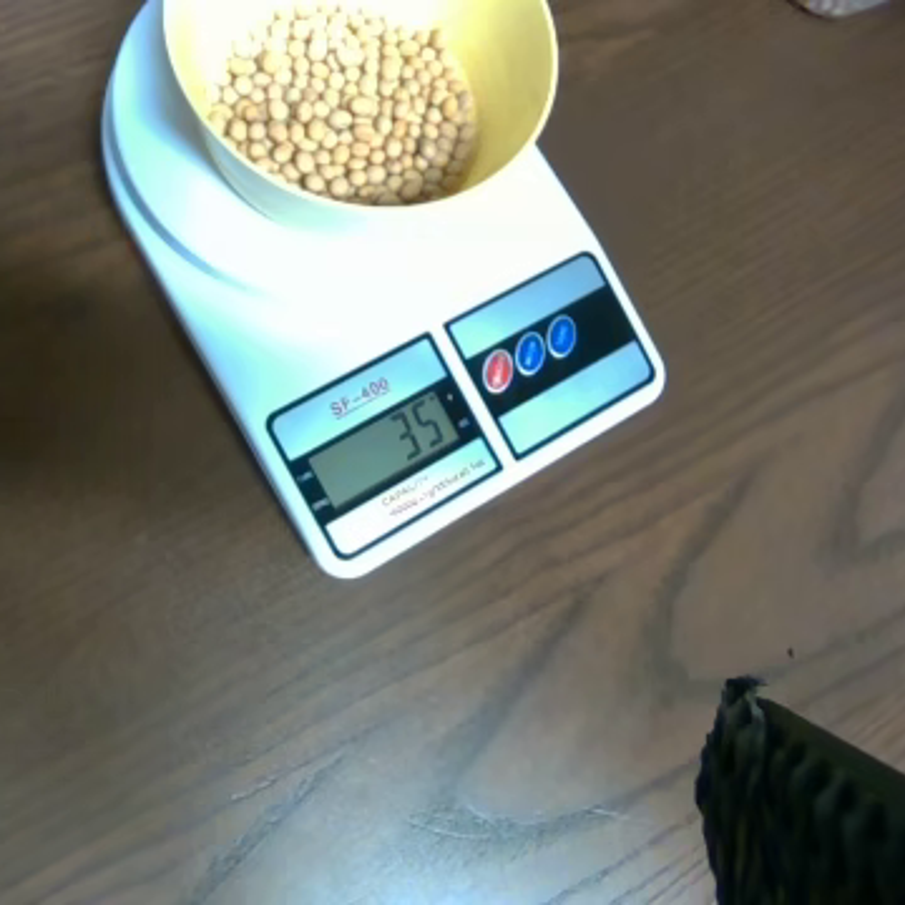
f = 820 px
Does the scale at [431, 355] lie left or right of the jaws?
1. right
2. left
1
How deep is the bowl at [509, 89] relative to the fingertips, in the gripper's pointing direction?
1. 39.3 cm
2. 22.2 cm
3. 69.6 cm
2
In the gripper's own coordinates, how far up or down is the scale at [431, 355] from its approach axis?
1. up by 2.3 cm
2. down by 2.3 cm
2
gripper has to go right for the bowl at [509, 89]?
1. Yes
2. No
1
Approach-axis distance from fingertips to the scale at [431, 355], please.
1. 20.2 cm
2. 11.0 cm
1
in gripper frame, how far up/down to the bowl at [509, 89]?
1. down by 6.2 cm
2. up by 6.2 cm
2
